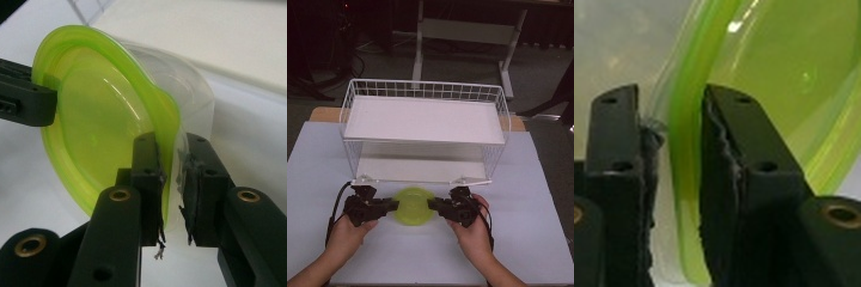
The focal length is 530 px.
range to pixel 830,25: 15.1 cm
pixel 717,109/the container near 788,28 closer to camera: Pixel 717,109
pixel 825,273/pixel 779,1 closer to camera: Pixel 825,273
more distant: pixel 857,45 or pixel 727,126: Pixel 857,45
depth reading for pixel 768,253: 8.2 cm
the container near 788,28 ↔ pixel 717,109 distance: 5.2 cm
